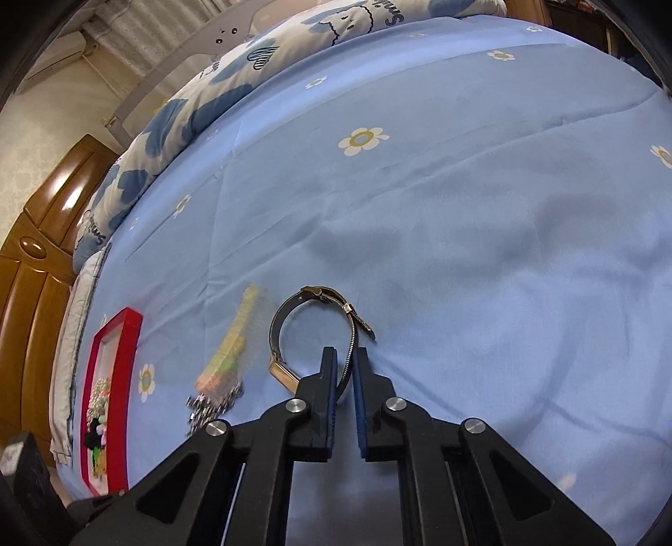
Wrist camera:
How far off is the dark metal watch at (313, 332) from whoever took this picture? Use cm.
14.8

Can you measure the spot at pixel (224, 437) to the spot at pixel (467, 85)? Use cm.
36.2

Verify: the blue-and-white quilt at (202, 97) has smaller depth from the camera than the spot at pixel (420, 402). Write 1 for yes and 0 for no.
0

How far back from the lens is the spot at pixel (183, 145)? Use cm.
62.7

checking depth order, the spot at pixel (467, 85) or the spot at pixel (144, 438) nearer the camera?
spot at pixel (144, 438)

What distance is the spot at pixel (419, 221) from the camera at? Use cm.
15.1

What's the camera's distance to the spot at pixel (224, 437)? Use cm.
6.2

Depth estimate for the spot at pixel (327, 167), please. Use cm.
22.1

